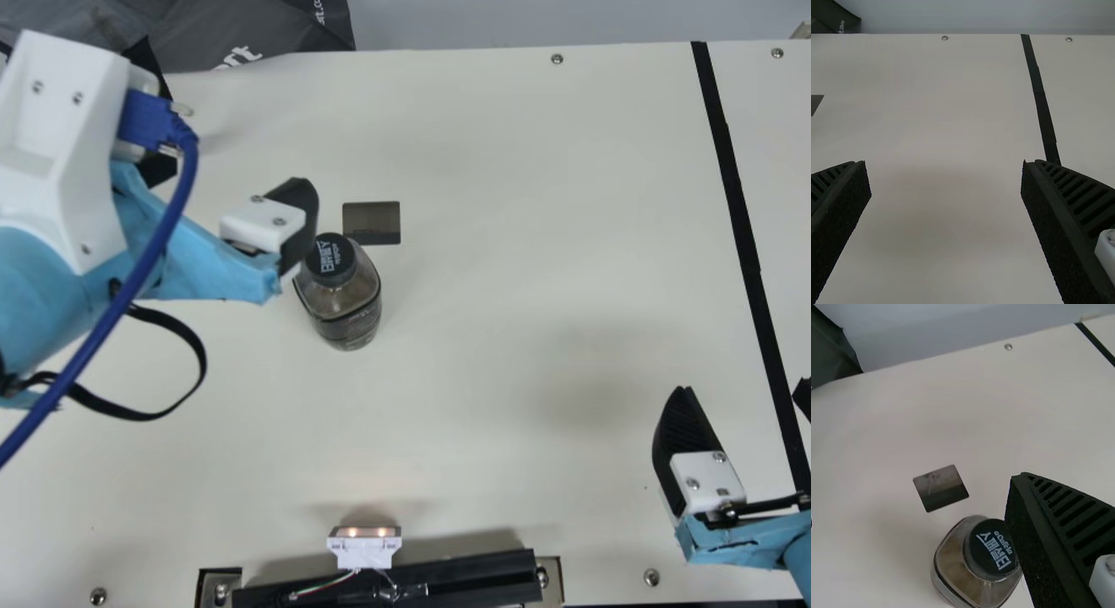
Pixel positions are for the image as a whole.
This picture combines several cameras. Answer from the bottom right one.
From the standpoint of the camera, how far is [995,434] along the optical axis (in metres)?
0.45

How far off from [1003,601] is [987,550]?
53mm

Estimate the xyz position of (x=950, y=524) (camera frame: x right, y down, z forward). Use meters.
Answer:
(-0.017, 0.085, 0.378)

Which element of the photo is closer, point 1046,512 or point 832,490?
point 1046,512

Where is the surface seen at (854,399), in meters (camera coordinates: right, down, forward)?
(-0.165, -0.086, 0.442)

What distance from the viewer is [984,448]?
440 mm

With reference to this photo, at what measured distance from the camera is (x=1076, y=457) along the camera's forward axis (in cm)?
45.9

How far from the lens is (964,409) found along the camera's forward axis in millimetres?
466

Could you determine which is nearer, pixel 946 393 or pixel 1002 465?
pixel 1002 465

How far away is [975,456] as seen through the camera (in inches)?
16.96

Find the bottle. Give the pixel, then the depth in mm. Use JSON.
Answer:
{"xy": [961, 565], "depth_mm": 223}

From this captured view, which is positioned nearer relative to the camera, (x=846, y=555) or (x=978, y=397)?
(x=846, y=555)

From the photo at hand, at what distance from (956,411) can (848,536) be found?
236 millimetres

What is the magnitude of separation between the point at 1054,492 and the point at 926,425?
348mm

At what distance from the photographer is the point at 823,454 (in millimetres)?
392

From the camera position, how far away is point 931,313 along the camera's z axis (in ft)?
2.17

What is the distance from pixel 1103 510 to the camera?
0.10 meters
